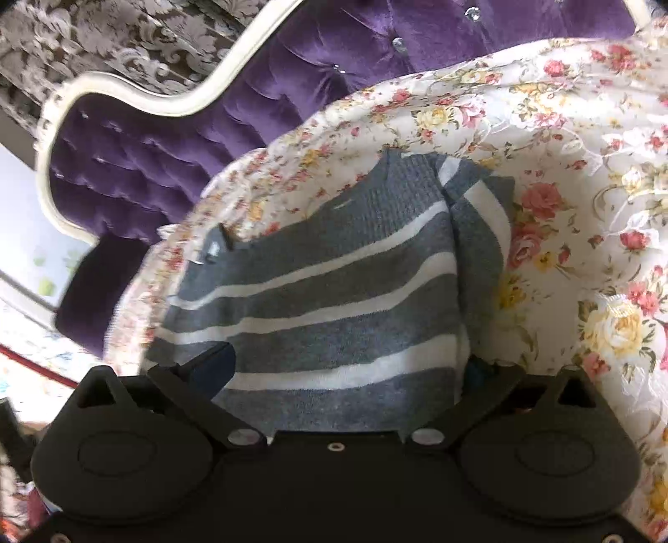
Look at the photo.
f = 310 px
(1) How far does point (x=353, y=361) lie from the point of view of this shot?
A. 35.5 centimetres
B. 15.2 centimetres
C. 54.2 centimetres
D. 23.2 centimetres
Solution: B
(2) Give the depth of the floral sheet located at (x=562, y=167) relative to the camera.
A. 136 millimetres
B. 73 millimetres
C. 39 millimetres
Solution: A
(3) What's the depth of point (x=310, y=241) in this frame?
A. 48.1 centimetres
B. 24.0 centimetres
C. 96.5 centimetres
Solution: B
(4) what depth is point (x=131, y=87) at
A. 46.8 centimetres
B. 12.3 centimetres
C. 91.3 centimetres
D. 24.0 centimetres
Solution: A
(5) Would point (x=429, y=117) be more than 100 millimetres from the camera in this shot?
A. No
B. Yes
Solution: B
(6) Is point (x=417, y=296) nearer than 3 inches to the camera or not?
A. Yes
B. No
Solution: B
